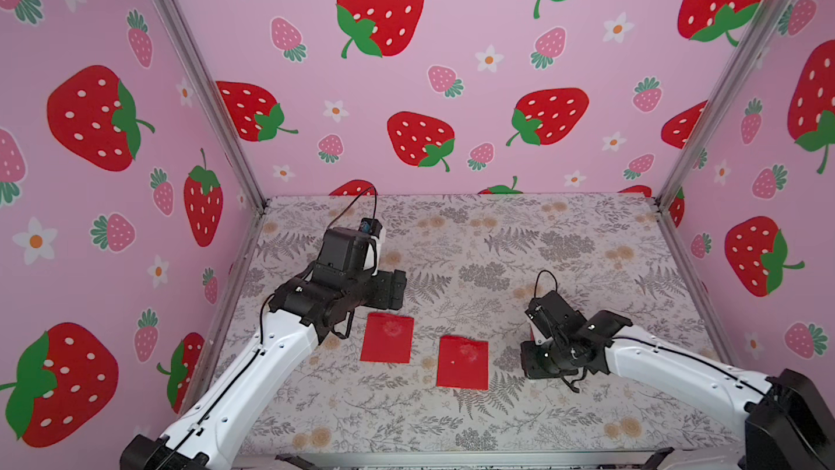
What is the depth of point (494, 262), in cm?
110.2
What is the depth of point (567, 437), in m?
0.831
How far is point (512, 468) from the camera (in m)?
0.822
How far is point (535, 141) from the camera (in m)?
1.128
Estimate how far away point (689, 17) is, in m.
0.886
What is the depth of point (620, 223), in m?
1.192
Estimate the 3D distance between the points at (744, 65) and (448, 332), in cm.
87.6
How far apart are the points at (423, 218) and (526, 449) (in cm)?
63.6
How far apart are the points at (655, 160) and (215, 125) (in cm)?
114.9
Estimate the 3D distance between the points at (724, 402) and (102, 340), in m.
0.894
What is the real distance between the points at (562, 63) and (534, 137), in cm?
20.5
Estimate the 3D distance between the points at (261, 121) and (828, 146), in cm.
118.1
